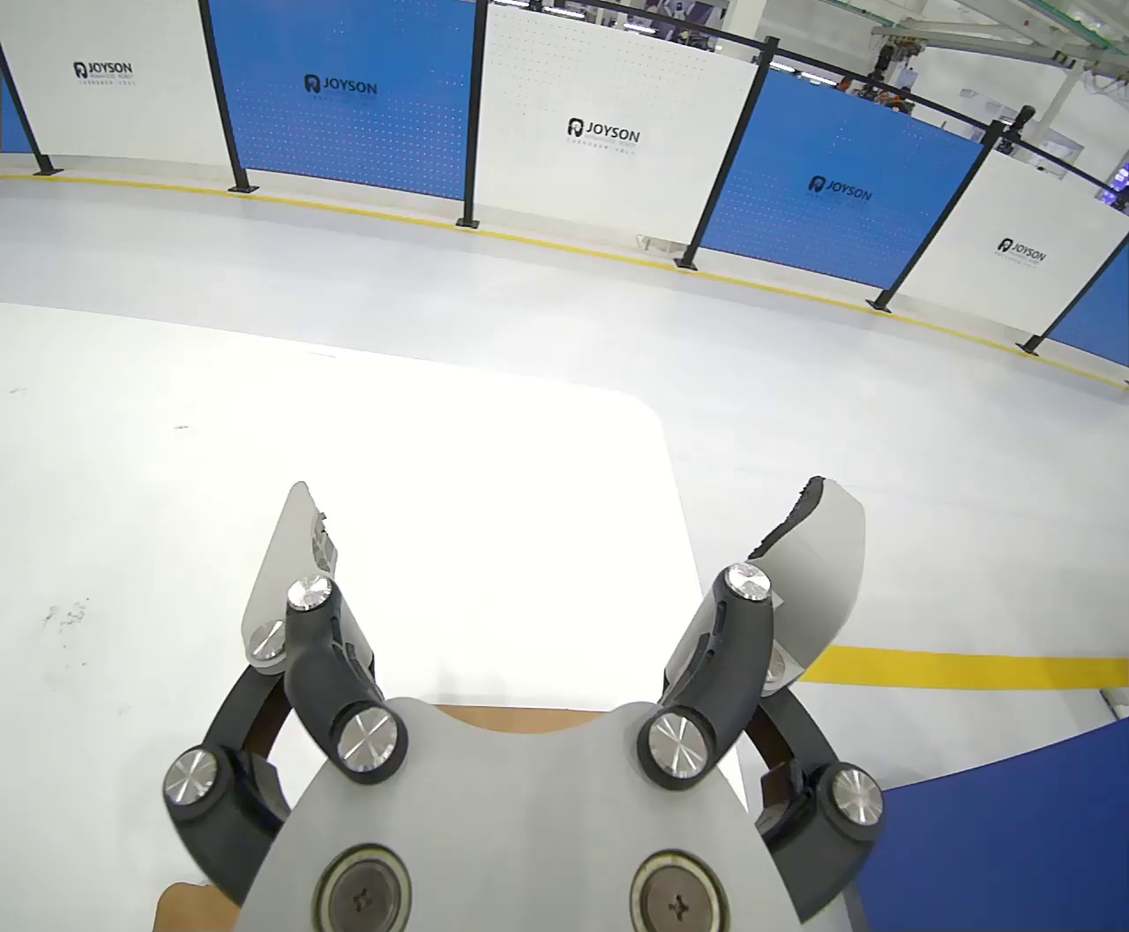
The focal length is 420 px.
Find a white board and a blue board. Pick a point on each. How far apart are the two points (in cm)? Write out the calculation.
White board: at (601, 127), depth ≈ 225.8 cm
Blue board: at (335, 88), depth ≈ 218.2 cm
Difference in the image plane ≈ 146.1 cm
Depth difference = 225.8 - 218.2 = 7.6 cm
Straight-line distance = sqrt(difference in the image plane^2 + depth difference^2) = sqrt(146.1^2 + 7.6^2) = 146.3 cm
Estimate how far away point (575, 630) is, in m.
0.275
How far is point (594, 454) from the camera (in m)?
0.390
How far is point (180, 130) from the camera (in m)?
2.291
